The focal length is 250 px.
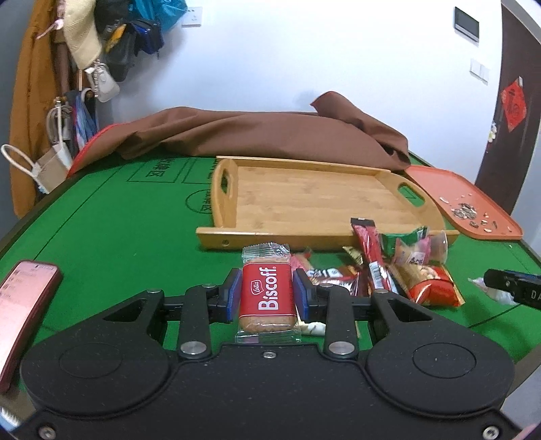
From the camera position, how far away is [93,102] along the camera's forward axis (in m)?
0.632

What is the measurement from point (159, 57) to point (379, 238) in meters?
1.072

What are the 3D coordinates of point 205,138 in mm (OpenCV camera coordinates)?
(-140, -163, 521)

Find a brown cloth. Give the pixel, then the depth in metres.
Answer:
(257, 135), 0.534 metres

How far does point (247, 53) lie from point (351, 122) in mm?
518

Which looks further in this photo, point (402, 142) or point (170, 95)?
point (170, 95)

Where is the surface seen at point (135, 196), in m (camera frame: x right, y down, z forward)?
(-0.216, -0.027, 0.364)

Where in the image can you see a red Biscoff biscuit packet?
(266,298)

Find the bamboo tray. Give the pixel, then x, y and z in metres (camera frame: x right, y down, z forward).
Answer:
[304, 200], at (0.053, -0.020, 0.381)

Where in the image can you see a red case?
(24, 305)

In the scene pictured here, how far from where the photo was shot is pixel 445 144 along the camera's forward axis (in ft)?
3.548

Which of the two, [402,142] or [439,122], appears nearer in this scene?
[402,142]

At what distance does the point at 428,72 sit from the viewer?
0.892 metres

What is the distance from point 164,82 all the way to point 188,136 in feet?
2.050

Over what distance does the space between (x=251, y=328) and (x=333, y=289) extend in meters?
0.047

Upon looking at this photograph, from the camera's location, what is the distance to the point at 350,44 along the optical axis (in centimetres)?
85.1

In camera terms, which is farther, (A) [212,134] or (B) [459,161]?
(B) [459,161]

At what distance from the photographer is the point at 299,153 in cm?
53.9

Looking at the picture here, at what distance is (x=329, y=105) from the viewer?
76.8cm

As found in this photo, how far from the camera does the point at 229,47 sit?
849 mm

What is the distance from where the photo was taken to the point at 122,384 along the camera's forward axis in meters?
0.040
